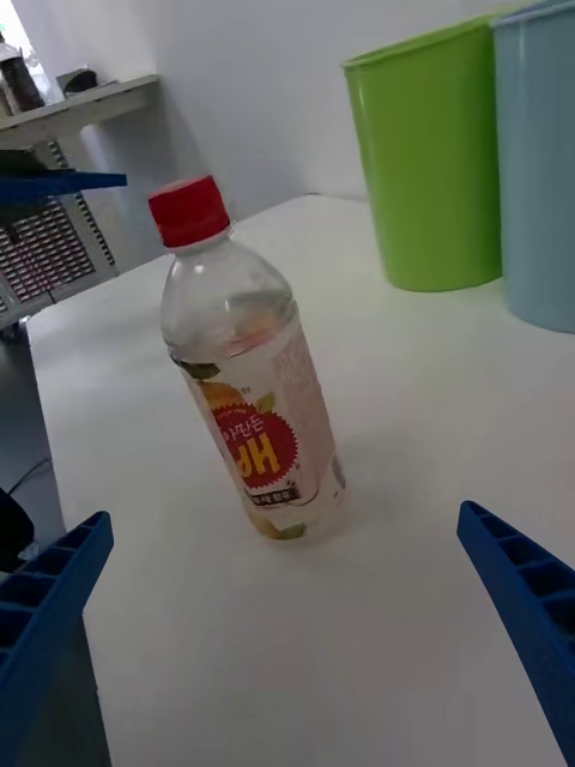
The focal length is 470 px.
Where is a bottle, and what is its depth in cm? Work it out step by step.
Pixel: (254, 378)
Opposite edges: (185, 378), (304, 338)
Size in pixels = √((304 − 185)² + (378 − 338)²) = 126 px
Actual size ≈ 6.0 cm
Depth = focal length × actual size ÷ size in pixels = 470 × 6.0 ÷ 126 = 22.4 cm
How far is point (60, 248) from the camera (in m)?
2.826
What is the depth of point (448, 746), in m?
0.187
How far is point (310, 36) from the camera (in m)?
0.745
